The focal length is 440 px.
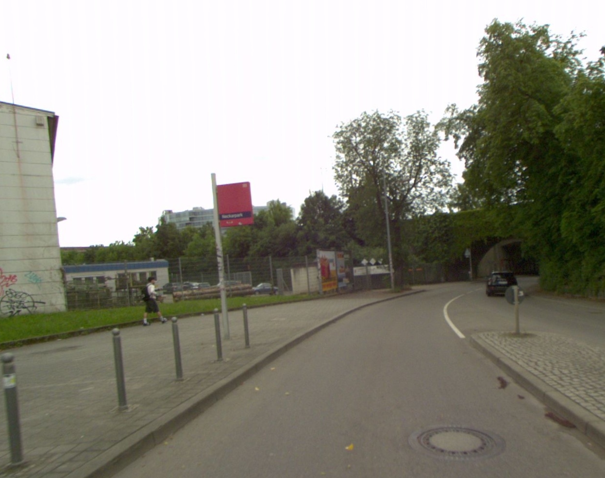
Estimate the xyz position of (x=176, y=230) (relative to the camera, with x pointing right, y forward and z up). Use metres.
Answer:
(-20.82, 78.10, 1.01)

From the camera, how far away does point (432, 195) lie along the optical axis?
34.7m

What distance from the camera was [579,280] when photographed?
67.4ft

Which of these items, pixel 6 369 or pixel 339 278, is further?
pixel 339 278

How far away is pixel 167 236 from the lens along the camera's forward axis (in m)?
79.3

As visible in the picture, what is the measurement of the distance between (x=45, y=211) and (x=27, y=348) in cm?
861

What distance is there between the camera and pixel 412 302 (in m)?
22.9

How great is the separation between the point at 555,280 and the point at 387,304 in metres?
10.4

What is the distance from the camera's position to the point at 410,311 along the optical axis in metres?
18.2

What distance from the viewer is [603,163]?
16908mm

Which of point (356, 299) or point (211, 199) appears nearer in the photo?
point (211, 199)

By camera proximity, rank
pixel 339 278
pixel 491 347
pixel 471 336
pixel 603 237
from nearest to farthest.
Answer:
pixel 491 347 < pixel 471 336 < pixel 603 237 < pixel 339 278

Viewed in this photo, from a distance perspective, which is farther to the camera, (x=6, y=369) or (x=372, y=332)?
(x=372, y=332)

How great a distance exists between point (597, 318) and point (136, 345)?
14.1 meters

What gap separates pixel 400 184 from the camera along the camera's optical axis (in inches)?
1287

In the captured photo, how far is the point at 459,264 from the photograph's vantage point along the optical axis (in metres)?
52.0

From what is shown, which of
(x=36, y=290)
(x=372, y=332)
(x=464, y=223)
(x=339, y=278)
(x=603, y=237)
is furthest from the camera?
(x=464, y=223)

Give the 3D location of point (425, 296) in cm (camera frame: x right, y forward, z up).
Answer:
(826, 2840, -379)

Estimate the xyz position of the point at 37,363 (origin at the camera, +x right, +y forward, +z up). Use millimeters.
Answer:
(-6150, 10838, -2966)

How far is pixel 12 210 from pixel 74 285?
15.0ft

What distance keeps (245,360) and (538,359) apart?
17.0 feet

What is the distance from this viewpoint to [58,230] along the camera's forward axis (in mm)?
20300

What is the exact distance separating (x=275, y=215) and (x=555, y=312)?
51.1 meters
